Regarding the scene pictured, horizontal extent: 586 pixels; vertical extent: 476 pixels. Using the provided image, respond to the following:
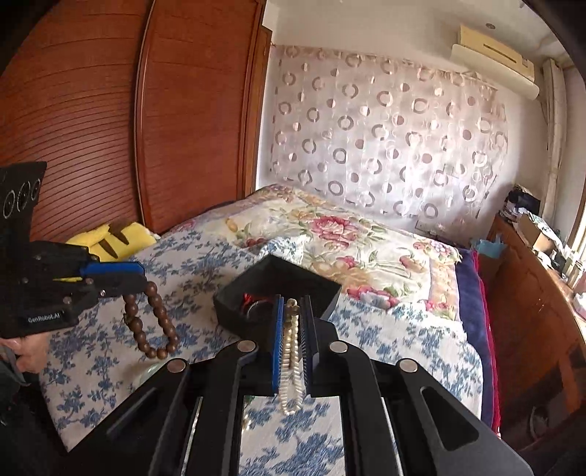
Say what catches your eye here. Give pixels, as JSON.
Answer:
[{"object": "dark wooden bead bracelet", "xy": [152, 322]}]

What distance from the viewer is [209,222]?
3.138ft

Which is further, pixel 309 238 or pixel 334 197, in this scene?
pixel 334 197

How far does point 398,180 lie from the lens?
1804mm

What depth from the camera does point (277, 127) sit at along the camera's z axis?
6.850 ft

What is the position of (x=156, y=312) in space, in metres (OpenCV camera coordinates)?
(-0.118, 0.057, 0.165)

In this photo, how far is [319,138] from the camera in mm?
1963

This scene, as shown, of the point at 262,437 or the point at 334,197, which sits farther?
the point at 334,197

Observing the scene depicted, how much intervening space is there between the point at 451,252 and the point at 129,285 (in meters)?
1.465

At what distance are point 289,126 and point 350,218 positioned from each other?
50.87 inches

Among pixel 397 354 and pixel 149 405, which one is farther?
pixel 397 354

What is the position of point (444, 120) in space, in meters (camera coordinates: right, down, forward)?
(1.278, -1.064, 1.349)

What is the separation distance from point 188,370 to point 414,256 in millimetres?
1202

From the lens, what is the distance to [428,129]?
4.804ft

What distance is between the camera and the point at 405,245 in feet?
3.778

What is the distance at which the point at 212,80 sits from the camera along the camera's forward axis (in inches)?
34.06

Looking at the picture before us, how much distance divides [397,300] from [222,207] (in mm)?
964

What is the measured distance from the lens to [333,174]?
2071 mm
